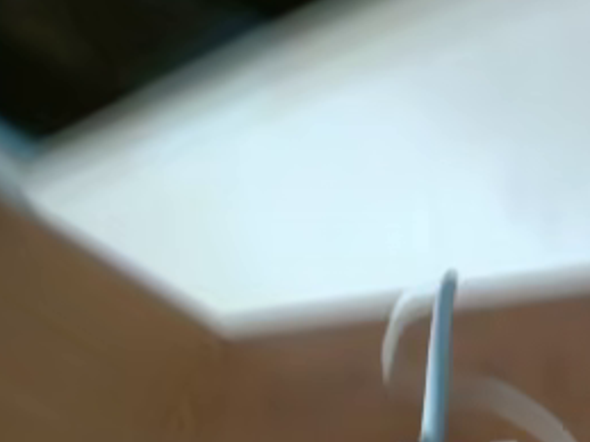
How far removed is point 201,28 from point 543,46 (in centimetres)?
37.9

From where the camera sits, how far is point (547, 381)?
0.698m

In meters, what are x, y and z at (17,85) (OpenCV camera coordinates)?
(-0.334, -0.165, 0.978)

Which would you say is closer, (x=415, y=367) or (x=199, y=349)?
(x=415, y=367)

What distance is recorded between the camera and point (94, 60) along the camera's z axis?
2.905 ft

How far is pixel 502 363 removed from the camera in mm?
753

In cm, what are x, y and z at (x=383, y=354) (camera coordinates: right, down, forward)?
(11.1, 16.3, 89.1)

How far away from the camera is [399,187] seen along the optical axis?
2.475 ft

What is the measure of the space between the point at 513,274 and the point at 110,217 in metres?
0.544

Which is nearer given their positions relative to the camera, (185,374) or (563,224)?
(563,224)

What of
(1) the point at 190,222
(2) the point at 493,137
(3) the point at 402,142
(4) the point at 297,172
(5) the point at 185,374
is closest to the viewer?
(2) the point at 493,137

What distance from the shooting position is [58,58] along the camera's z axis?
904 mm

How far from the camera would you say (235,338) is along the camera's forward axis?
1139 millimetres

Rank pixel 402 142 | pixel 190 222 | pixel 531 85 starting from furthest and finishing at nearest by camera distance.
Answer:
pixel 190 222, pixel 402 142, pixel 531 85

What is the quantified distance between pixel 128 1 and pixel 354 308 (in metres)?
0.457

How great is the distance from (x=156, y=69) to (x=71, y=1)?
0.106 metres

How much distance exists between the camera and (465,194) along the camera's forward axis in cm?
72.3

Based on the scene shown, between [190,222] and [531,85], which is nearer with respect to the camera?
[531,85]

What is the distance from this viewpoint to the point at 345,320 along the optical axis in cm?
97.8

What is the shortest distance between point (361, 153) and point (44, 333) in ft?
1.770

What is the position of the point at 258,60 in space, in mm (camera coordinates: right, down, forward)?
(-29, -144, 688)

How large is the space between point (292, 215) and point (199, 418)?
39.1 centimetres

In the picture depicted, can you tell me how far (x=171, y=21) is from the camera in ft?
2.606
